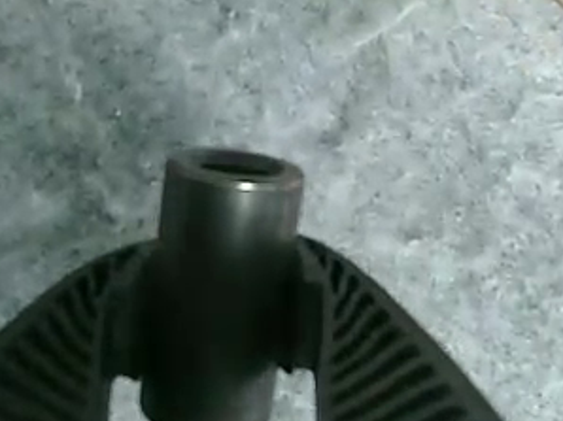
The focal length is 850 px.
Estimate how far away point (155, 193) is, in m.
0.191
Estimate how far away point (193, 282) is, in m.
0.112
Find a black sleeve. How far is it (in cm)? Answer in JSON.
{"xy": [227, 218], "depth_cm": 11.1}
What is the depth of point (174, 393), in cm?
11.5
